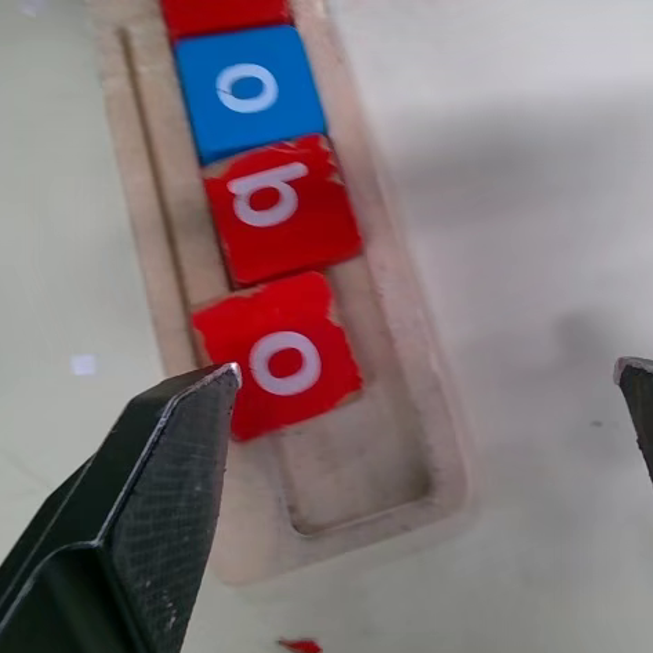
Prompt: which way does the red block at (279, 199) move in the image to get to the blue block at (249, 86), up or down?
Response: up

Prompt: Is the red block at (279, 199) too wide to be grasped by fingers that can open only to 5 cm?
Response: no

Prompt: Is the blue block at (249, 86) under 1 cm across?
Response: no

